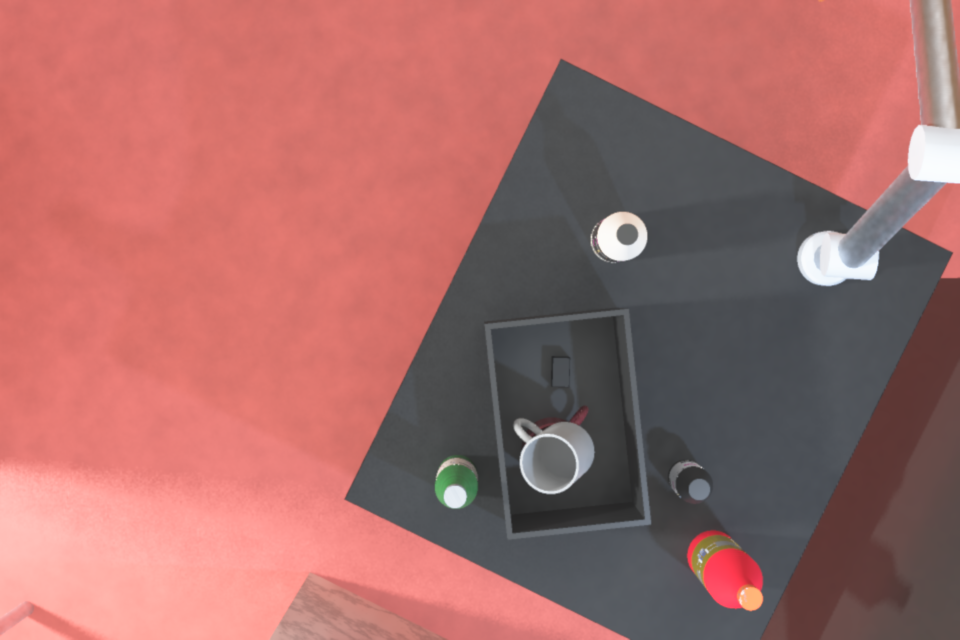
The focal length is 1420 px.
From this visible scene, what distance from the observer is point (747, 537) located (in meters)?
2.14

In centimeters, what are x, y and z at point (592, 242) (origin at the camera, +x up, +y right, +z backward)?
(11.5, 16.6, -210.6)

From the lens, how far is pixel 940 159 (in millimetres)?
1570

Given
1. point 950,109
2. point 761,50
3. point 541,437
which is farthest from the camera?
point 761,50

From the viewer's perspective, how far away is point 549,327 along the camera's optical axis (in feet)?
7.00

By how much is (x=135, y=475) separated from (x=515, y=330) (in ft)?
3.26

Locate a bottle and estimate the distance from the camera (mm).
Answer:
(690, 481), 2013 mm

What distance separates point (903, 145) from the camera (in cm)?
274.5

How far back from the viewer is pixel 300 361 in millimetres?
2752

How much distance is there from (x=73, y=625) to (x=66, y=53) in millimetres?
1105

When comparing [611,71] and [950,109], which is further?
[611,71]

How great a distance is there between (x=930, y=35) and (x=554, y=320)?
620mm

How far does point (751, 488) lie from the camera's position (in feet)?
7.02

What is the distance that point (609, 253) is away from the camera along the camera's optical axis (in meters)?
1.99

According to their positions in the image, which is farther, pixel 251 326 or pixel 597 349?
pixel 251 326

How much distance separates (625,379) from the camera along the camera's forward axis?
203.9cm

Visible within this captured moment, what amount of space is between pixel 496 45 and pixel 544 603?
1.08 metres

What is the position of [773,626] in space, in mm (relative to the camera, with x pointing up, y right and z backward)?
(-530, 507, -2462)
